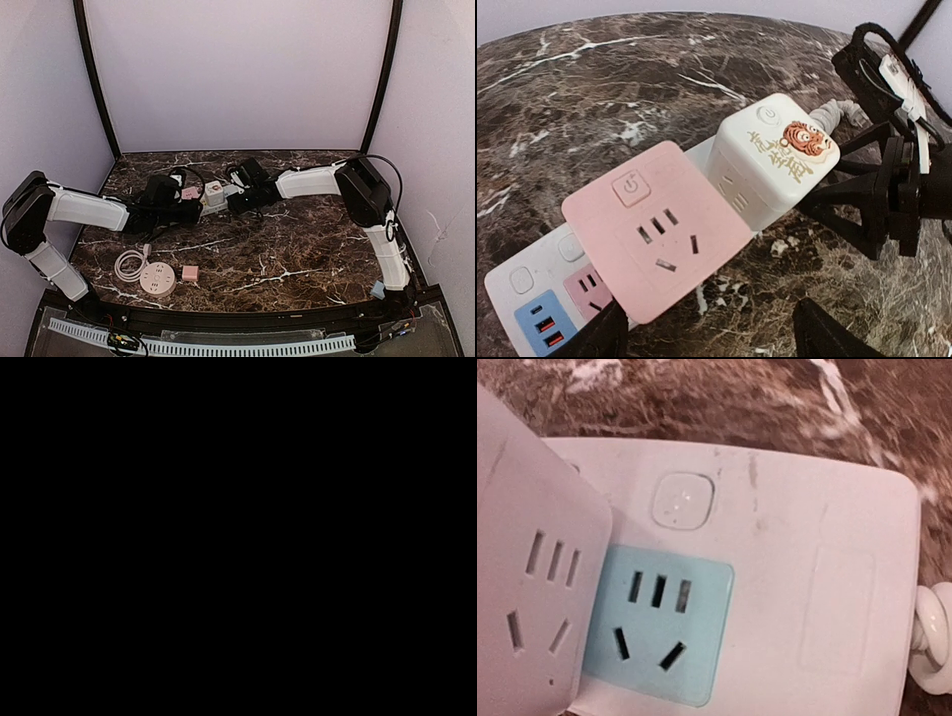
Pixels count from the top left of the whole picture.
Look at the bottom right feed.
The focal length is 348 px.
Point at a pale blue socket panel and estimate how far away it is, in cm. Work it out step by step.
Position in the image: (653, 628)
Endpoints: (644, 694), (672, 553)
Span in the image = sqrt((672 - 644)^2 + (694 - 553)^2) = 144 px
True span: about 3.2 cm
Depth = focal length * true span / span in the image = 348 * 3.2 / 144 = 7.7 cm
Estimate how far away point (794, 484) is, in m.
0.080
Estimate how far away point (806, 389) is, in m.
0.126
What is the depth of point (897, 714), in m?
0.069
